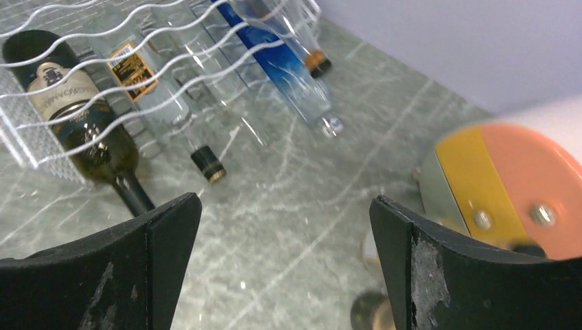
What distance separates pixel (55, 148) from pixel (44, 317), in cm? 40.6 centimetres
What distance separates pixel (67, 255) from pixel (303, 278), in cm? 40.3 centimetres
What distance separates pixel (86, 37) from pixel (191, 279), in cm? 39.0 centimetres
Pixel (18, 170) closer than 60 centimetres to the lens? Yep
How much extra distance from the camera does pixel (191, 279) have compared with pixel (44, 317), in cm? 35.1 centimetres
